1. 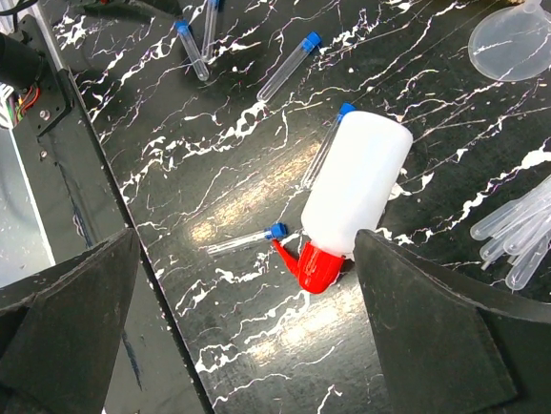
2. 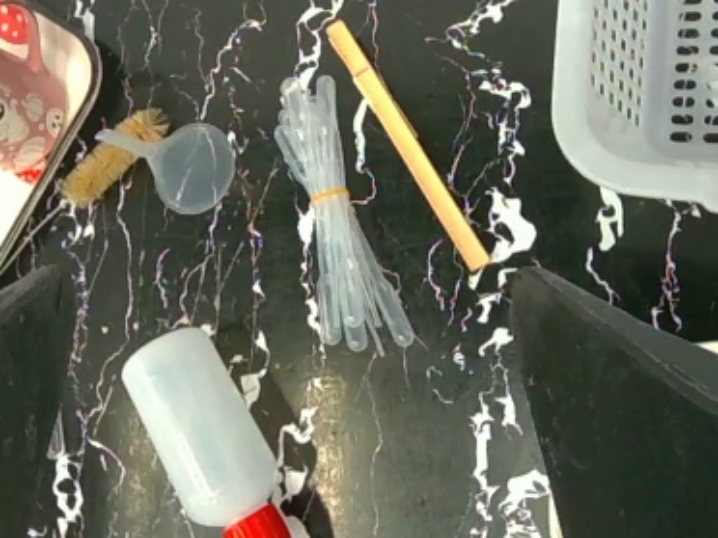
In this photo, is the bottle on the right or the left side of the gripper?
Left
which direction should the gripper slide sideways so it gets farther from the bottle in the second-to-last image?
Left
